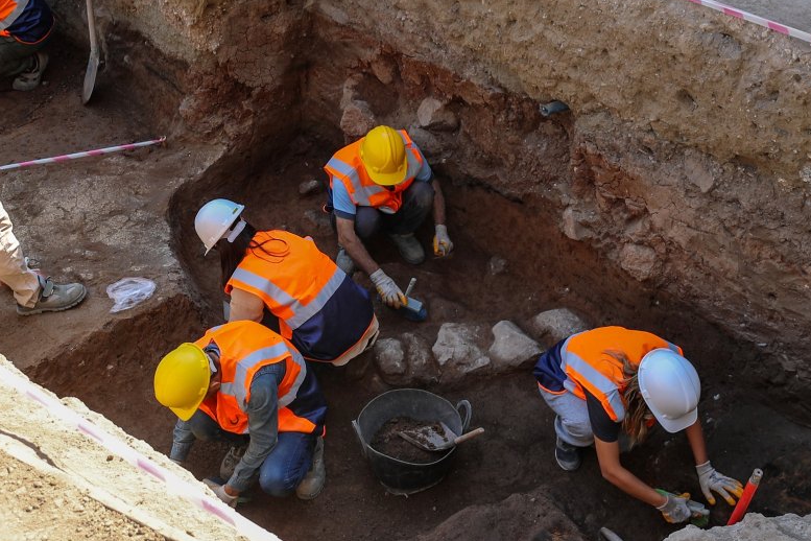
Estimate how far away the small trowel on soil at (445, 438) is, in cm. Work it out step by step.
Opposite edges: (398, 434), (482, 434)
Actual span ≈ 37.8 cm
Span in the image = 482 - 398 = 84 px
Focal length ≈ 1110 px
Depth = focal length * actual span / span in the image = 1110 * 37.8 / 84 = 499.5 cm
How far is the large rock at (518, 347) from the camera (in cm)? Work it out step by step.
Opposite edges: (488, 348), (540, 348)
Actual span ≈ 25.5 cm
Span in the image = 540 - 488 = 52 px
Depth = focal length * actual span / span in the image = 1110 * 25.5 / 52 = 544.3 cm
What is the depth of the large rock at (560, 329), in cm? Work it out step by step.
Opposite edges: (535, 333), (577, 314)
Actual span ≈ 23.6 cm
Span in the image = sqrt((577 - 535)^2 + (333 - 314)^2) = 46 px
Depth = focal length * actual span / span in the image = 1110 * 23.6 / 46 = 569.5 cm
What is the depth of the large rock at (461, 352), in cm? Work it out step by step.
Opposite edges: (432, 352), (487, 353)
Actual span ≈ 27.2 cm
Span in the image = sqrt((487 - 432)^2 + (353 - 352)^2) = 55 px
Depth = focal length * actual span / span in the image = 1110 * 27.2 / 55 = 548.9 cm
